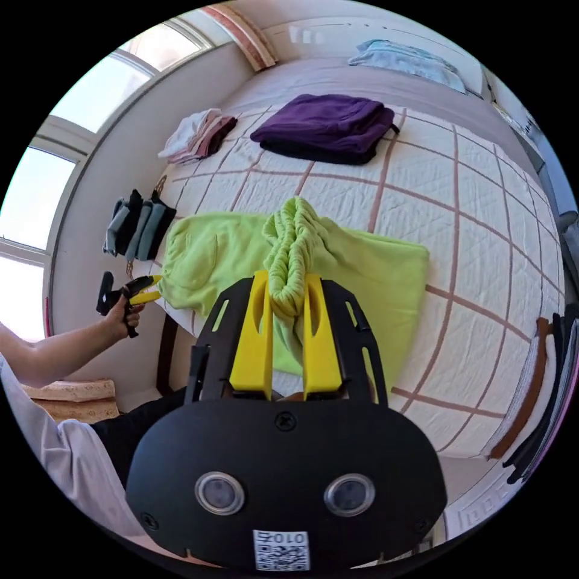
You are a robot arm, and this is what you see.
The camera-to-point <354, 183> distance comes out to 9.4 inches.
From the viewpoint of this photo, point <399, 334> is 7.6 inches away.
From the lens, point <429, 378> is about 6.8 inches away.
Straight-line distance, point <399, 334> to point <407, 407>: 4.6 inches.
